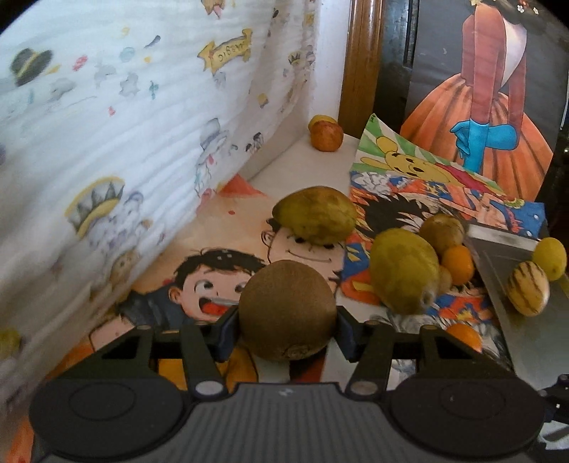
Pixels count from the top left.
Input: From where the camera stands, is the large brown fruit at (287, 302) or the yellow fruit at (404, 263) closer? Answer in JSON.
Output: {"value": "large brown fruit"}
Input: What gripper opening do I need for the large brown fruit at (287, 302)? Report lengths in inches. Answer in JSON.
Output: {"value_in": 1.9}
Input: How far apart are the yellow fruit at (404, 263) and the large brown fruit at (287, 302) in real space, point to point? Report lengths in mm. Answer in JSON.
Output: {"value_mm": 86}
